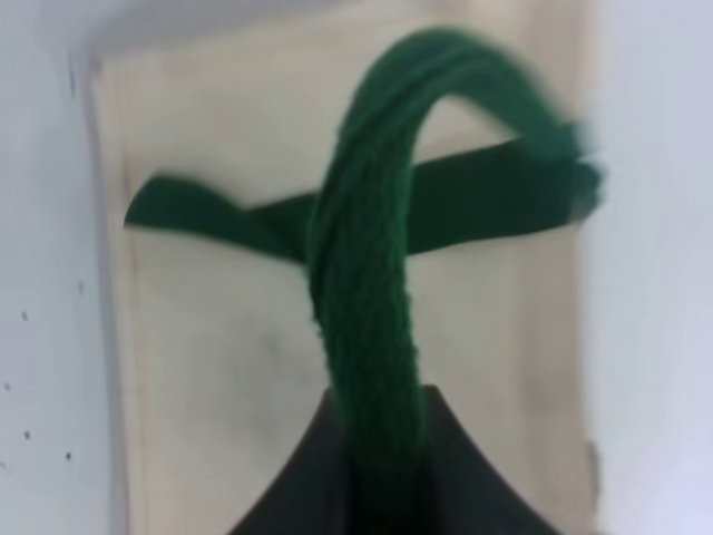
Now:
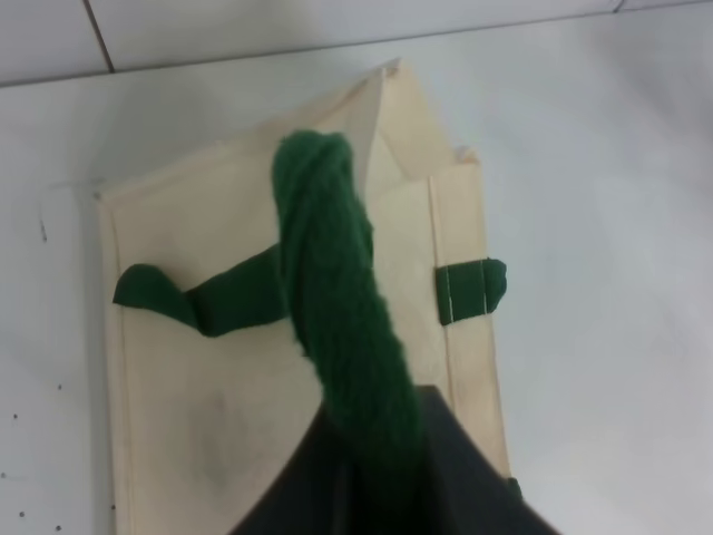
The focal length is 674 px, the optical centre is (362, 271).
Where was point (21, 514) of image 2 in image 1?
[26, 434]
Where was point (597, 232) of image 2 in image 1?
out of view
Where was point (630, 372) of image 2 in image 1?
out of view
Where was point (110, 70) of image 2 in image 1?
out of view
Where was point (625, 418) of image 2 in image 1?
out of view
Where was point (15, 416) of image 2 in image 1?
[24, 312]
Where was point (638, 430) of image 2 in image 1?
out of view
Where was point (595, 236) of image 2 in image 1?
out of view
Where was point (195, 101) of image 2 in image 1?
out of view
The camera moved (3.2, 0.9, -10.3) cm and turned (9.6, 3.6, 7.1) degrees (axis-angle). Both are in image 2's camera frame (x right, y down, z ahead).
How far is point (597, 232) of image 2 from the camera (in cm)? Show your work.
Match in image 1: out of view, so can't triangulate
Estimated depth ≈ 51.8 cm
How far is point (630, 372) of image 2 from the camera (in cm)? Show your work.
Match in image 1: out of view, so can't triangulate
Estimated depth ≈ 50.0 cm
